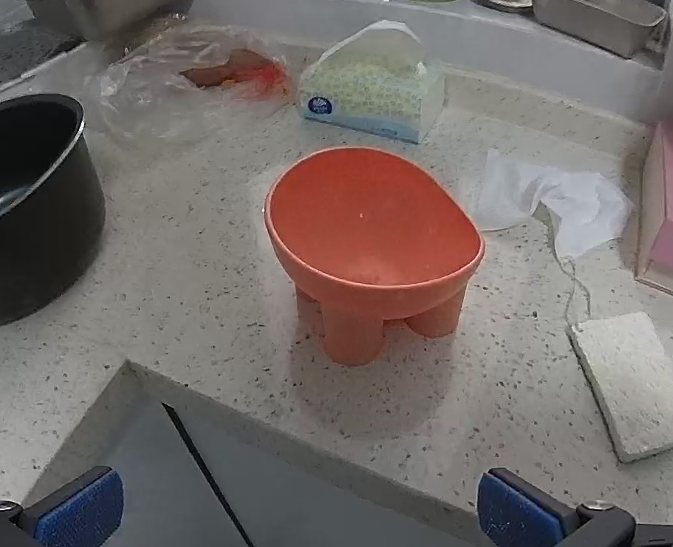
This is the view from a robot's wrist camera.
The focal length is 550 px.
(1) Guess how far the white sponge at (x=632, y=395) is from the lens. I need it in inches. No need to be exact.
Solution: 13 in.
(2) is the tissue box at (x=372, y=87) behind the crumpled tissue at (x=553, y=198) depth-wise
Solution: Yes.
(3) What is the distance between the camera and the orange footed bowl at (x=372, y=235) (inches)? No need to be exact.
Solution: 15 in.
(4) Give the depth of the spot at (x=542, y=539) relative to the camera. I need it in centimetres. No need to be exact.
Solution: 10 cm.
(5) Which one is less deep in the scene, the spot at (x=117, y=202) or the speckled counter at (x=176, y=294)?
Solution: The speckled counter at (x=176, y=294).
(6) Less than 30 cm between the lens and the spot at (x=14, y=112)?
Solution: No.
